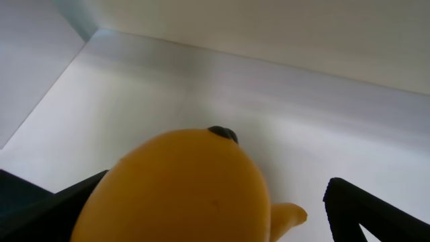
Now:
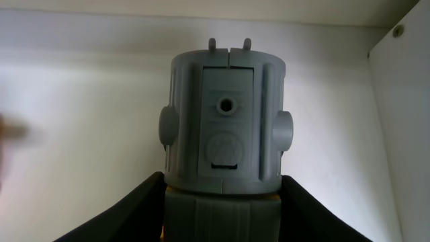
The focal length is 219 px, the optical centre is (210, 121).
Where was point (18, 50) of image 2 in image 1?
[250, 94]
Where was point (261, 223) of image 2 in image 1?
on the gripper
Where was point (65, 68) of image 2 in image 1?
[298, 120]
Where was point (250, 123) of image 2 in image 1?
out of view
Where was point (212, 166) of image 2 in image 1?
moved
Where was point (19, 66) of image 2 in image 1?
[254, 110]
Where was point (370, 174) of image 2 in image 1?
out of view
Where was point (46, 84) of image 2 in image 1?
[282, 133]
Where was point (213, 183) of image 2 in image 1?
moved
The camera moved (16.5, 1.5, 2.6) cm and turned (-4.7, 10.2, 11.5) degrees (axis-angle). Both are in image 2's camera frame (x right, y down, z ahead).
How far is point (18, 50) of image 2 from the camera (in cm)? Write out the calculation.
In image 1: (250, 94)
Lens distortion: small
Without the rotation = (250, 94) rotated by (4.7, -10.2, -11.5) degrees = (203, 73)
Parallax in x = 203 − 18 = 185 px
Pixels from centre = 203 − 210 = -7 px
Depth = (focal length × move right − pixels from centre × move ahead) ÷ parallax = (219 × 16.5 − (-7) × 2.6) ÷ 185 = (3613.5 − (-18.2)) ÷ 185 = 3631.7 ÷ 185 = 19.6 cm
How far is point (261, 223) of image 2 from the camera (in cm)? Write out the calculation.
In image 1: it moves with the camera, so can't triangulate
Estimated depth ≈ 7.5 cm
